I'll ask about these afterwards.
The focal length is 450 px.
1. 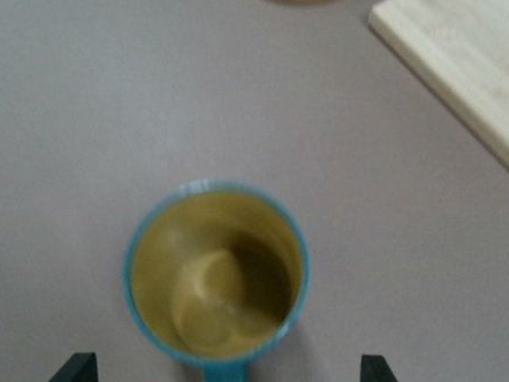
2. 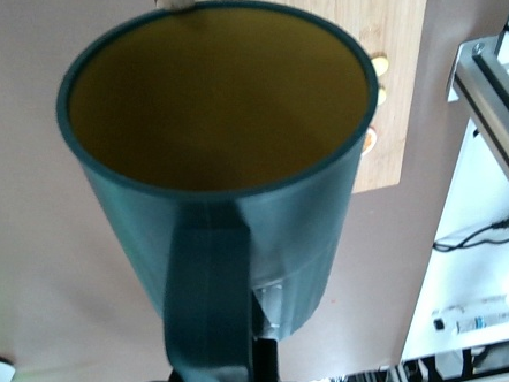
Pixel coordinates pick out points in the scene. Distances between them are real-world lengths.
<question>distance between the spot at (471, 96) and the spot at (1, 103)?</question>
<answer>19.2 in.</answer>
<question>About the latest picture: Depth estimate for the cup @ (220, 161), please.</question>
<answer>7.0 in.</answer>
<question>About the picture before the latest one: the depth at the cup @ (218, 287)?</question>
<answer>11.2 in.</answer>
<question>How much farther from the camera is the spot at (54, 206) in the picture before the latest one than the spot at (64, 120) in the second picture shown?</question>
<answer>8.1 in.</answer>
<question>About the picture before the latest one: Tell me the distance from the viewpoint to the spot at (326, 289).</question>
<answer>11.4 in.</answer>
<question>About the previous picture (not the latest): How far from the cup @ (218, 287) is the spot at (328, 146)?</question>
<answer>5.3 in.</answer>
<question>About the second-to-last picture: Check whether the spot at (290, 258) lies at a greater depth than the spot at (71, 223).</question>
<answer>No.</answer>
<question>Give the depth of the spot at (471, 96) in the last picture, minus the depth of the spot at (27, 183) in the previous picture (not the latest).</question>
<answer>6.1 in.</answer>
